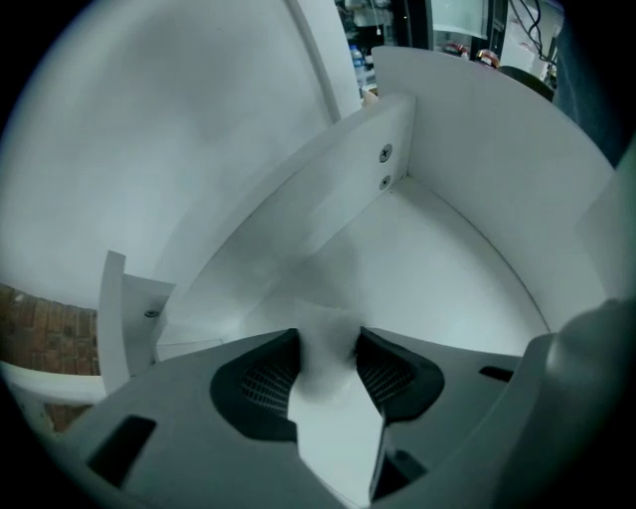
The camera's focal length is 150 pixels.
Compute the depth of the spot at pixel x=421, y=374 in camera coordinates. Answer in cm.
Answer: Approximately 4.1 cm.
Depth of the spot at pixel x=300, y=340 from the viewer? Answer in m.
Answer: 0.092 m.
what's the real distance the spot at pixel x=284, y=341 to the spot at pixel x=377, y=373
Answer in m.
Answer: Estimated: 0.055 m.
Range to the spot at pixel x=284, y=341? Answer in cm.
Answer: About 7.5 cm from the camera.
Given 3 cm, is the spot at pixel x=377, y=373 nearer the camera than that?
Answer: No
